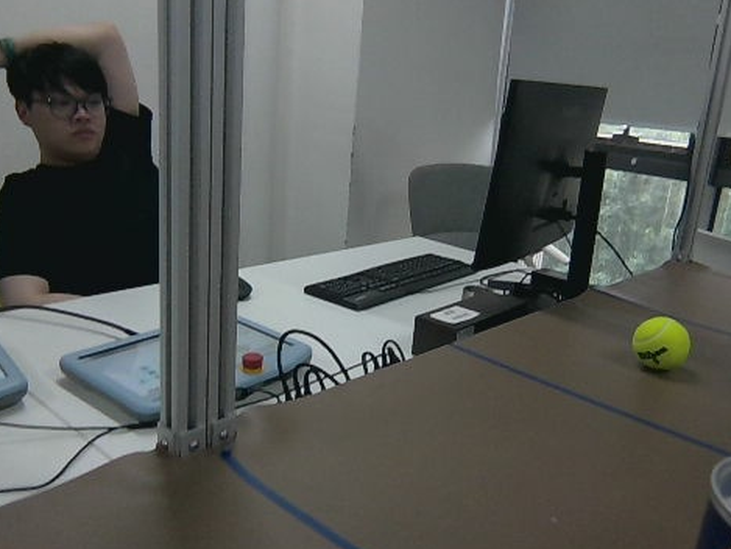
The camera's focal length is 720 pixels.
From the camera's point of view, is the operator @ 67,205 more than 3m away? nope
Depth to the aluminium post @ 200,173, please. Roughly 0.57m from the viewpoint.
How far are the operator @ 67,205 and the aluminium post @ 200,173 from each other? Roughly 1.06m.
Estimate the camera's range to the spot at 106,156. Maybe 1.59m.
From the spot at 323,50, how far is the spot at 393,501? It's about 2.15m.
